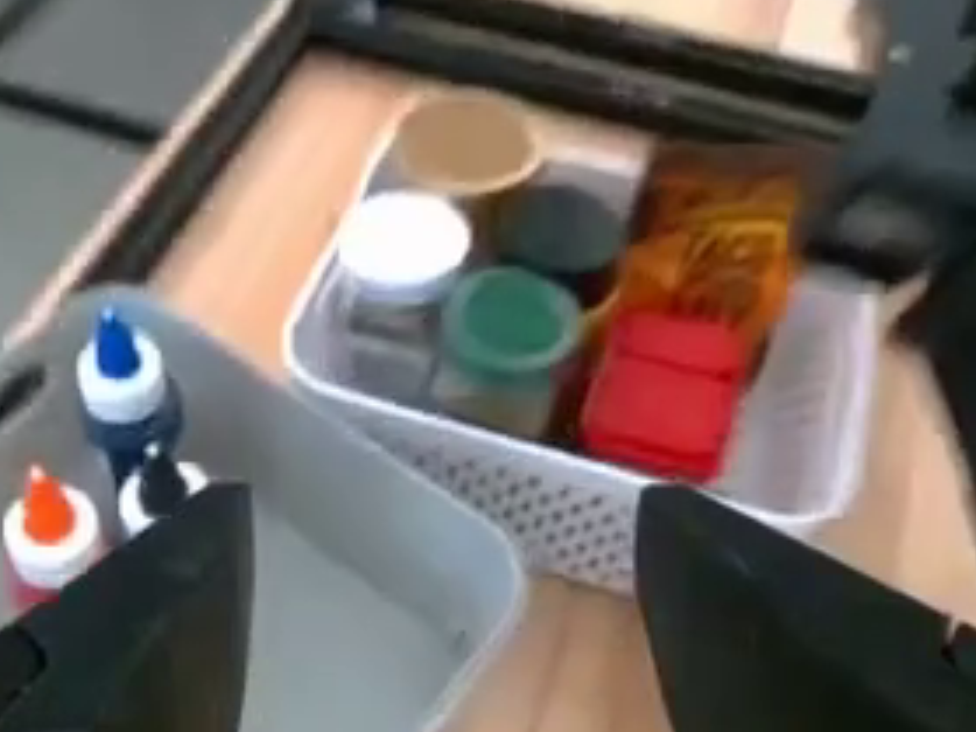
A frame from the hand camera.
Which border of the image, left or right, is farther from the blue-capped bottle seen at (134,404)? Format: JSON
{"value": "right"}
Taking min over x of the image's centre point and the red box seen at (669,369), which would be picked, the centre or the object? Format: JSON
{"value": "the centre"}
From the middle of the image, which direction, right or left, should a sideways sweep go so that it meets the blue-capped bottle seen at (134,404) on its way to the border? Format: JSON
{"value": "left"}
